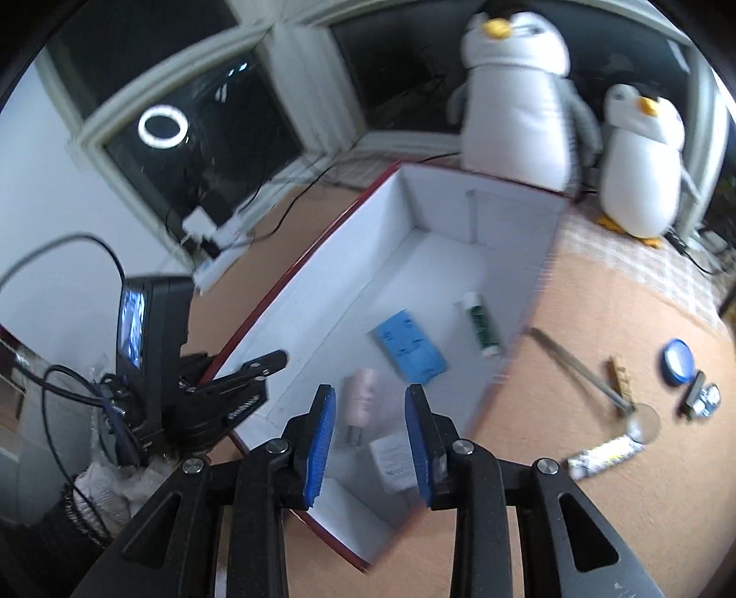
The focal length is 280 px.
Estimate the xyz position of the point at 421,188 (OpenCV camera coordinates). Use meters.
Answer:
(0.059, -0.149, 0.296)

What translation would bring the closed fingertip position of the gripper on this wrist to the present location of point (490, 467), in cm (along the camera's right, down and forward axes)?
(3.2, 0.5, -6.3)

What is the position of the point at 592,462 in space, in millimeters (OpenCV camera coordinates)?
(181, 116, 154)

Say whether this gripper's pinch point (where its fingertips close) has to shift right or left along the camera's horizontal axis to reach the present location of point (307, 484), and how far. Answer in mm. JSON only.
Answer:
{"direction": "left", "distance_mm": 18}

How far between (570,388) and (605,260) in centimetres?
17.7

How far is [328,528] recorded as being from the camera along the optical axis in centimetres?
12.4

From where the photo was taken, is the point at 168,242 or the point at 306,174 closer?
the point at 168,242

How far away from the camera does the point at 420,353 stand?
26.0 centimetres

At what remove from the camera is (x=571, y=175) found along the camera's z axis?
26.2cm

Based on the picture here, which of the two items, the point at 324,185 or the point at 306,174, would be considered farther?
the point at 306,174

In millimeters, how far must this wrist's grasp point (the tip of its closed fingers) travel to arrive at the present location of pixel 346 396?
144

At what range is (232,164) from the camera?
0.473 meters

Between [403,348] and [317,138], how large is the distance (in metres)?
0.547

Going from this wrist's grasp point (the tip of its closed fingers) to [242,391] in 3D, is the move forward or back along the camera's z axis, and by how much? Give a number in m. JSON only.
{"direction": "forward", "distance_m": 0.050}

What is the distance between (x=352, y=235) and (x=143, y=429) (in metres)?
0.243

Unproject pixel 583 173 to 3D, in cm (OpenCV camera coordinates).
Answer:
(29.3, -20.0, 26.6)

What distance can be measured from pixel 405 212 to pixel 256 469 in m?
0.323

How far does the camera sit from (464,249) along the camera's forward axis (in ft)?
1.042

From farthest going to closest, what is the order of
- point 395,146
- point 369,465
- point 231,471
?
point 395,146 > point 369,465 > point 231,471

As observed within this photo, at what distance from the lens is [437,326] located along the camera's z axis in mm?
276

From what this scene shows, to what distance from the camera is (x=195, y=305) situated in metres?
0.430

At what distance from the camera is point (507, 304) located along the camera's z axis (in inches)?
10.41

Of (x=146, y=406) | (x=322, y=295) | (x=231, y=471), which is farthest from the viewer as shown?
(x=322, y=295)

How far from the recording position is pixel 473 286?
288 mm

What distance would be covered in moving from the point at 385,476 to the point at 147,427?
0.169m

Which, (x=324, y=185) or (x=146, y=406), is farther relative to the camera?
(x=324, y=185)

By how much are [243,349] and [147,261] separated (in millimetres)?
331
